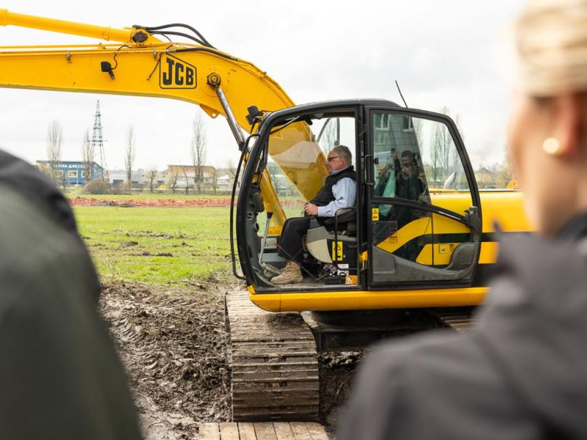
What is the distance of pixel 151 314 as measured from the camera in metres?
11.0

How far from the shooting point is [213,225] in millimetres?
28645

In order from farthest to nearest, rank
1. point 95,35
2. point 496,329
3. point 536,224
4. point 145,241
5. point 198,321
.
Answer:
1. point 145,241
2. point 198,321
3. point 95,35
4. point 536,224
5. point 496,329

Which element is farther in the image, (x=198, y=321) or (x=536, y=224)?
(x=198, y=321)

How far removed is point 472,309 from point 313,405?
86.5 inches

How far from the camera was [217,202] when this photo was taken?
118 ft

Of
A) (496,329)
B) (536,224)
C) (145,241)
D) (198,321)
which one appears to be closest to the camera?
(496,329)

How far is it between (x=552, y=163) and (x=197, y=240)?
23.1 meters

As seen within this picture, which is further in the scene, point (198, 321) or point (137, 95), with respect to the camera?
point (198, 321)

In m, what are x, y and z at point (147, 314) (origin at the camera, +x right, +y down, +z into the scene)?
(-2.01, 1.31, 10.94)

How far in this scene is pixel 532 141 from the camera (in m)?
1.00

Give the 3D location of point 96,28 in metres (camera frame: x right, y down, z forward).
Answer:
(-2.07, -2.02, 8.34)

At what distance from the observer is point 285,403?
6861mm

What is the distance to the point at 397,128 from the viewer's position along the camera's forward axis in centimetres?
709

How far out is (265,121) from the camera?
7.10 meters

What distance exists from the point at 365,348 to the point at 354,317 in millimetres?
390

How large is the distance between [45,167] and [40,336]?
4342cm

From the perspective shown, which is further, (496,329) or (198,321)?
(198,321)

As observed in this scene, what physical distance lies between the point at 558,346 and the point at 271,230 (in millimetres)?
6952

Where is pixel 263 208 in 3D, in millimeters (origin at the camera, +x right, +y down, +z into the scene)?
(-283, -108, 7498)

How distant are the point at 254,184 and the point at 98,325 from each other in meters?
6.37

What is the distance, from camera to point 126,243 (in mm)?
21961

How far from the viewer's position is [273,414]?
691cm
